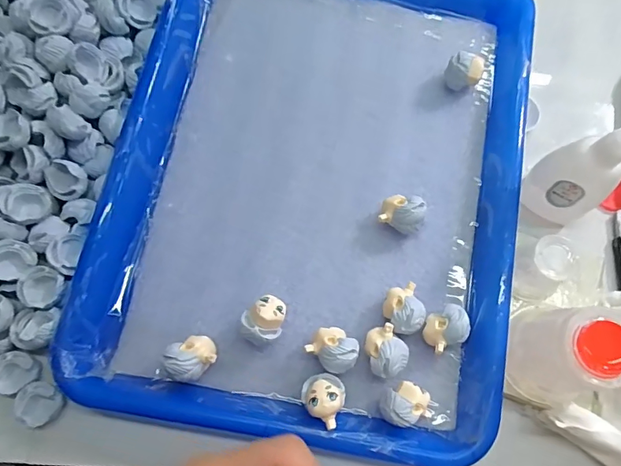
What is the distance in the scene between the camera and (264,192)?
29.5 cm

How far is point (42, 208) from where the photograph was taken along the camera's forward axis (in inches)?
11.06

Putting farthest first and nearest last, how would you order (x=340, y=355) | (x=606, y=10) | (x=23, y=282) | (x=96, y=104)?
(x=606, y=10) → (x=96, y=104) → (x=23, y=282) → (x=340, y=355)

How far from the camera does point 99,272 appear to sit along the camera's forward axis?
0.875ft

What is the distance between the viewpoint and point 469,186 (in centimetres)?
28.8

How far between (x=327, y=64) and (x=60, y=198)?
19.7cm

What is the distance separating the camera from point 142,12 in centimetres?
33.1

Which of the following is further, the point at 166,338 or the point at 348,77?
the point at 348,77

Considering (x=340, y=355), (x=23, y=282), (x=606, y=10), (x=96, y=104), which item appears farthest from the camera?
(x=606, y=10)

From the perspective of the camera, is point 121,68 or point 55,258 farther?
point 121,68

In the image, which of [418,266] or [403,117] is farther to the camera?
[403,117]

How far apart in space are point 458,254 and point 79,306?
0.228 m

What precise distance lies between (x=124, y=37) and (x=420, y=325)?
278 millimetres

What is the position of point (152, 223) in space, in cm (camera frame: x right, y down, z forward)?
(-10.0, -0.5, 29.1)

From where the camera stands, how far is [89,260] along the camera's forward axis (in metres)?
0.265

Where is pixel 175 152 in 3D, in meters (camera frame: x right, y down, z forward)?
(-0.089, -0.053, 0.305)

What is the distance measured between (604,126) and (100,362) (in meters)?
0.369

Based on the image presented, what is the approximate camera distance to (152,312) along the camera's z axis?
27.2 centimetres

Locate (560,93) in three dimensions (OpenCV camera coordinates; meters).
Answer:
(0.189, -0.105, 0.322)

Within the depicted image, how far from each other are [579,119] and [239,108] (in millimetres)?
245

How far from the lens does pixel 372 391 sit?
25.3cm

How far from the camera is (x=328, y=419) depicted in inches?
8.95

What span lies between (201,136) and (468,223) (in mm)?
187
